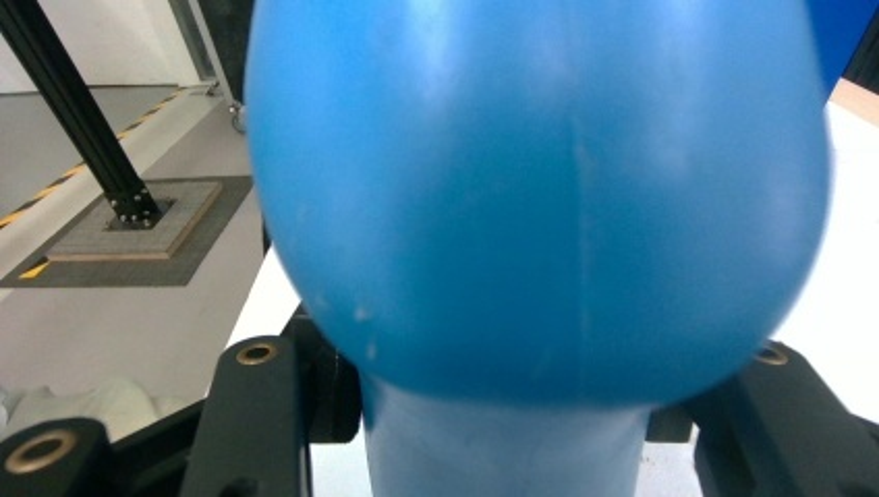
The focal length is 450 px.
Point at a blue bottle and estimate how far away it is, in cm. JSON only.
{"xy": [540, 208], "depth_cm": 4.1}
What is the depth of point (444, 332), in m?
0.05
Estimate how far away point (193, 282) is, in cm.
127.3
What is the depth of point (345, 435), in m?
0.08
